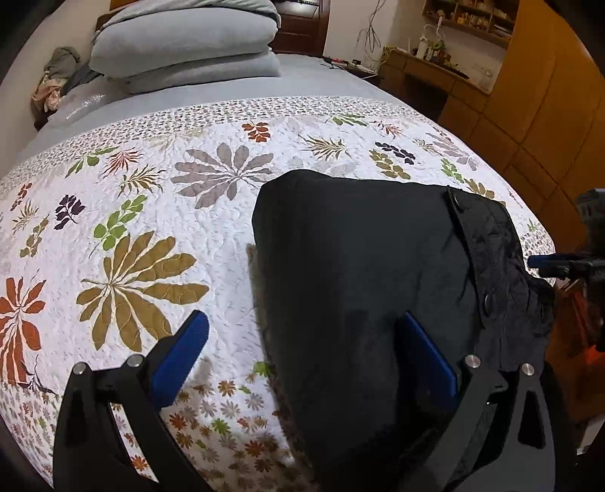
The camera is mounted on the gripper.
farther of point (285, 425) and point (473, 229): Point (473, 229)
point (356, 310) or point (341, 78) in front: Point (356, 310)
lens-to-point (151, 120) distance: 15.8 in
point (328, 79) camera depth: 32.7 in
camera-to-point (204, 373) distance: 5.6 in
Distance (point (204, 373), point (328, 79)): 44.1 in
